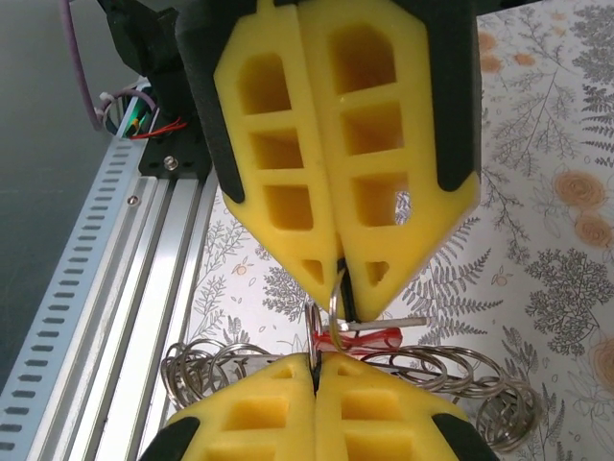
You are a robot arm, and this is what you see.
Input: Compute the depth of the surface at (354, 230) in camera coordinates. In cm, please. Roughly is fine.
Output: Roughly 7 centimetres
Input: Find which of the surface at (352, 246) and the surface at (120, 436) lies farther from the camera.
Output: The surface at (120, 436)
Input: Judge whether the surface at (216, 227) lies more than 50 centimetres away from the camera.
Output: No
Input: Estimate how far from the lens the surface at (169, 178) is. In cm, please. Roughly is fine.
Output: Roughly 37 centimetres
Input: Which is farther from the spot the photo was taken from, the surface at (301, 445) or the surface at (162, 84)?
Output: The surface at (162, 84)
